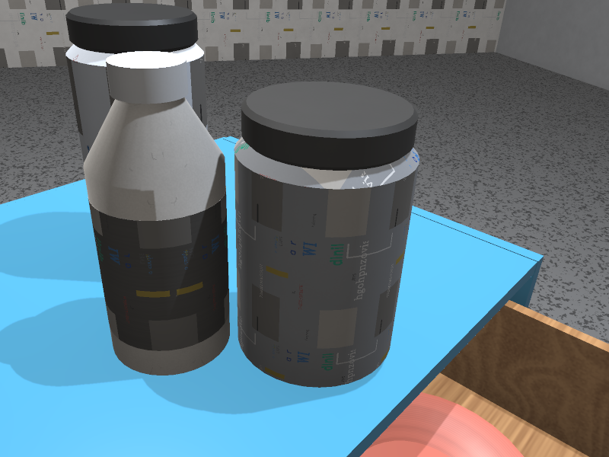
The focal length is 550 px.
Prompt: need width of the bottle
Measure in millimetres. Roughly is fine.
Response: 55 mm

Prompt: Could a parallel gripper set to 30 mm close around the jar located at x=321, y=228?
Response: no

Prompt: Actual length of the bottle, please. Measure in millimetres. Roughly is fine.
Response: 142 mm

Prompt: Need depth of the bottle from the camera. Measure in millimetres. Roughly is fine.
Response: 213 mm

